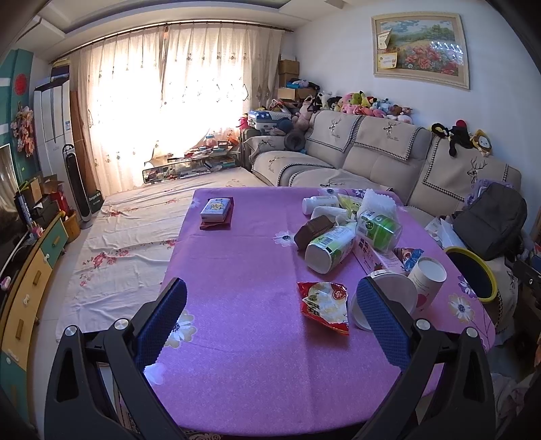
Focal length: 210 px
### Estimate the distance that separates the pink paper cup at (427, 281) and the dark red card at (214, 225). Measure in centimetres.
Around 41.8 centimetres

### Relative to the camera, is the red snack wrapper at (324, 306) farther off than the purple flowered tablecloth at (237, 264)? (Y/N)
N

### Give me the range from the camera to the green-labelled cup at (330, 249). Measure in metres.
Around 0.306 metres

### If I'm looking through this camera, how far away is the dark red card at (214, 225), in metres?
Around 0.456 metres

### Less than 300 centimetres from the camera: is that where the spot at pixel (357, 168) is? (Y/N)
Y

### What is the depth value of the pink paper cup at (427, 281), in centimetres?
Around 20.6 centimetres

